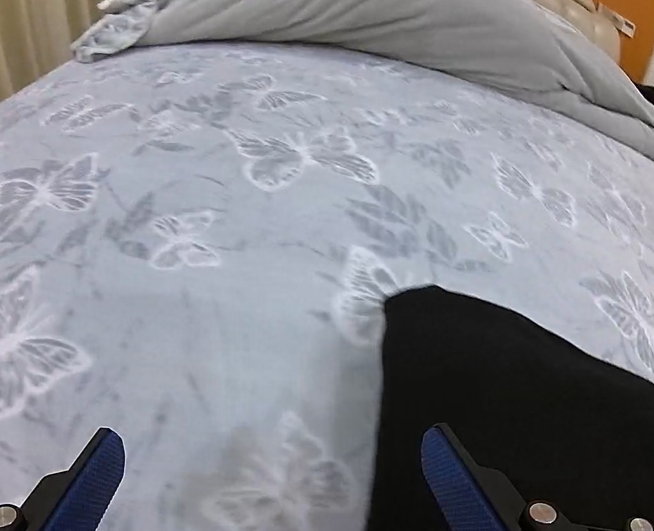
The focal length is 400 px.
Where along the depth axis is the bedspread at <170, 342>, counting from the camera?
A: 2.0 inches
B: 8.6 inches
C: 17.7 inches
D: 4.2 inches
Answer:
B
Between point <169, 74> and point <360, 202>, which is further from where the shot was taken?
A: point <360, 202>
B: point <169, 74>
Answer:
B
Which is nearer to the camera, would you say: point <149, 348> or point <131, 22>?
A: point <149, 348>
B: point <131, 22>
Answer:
A
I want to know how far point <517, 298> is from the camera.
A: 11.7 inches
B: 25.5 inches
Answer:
A
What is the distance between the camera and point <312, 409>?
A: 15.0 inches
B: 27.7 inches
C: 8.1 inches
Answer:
C
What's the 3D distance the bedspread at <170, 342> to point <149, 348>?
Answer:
0.5 inches
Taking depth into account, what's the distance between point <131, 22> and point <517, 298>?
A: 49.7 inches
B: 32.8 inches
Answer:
B
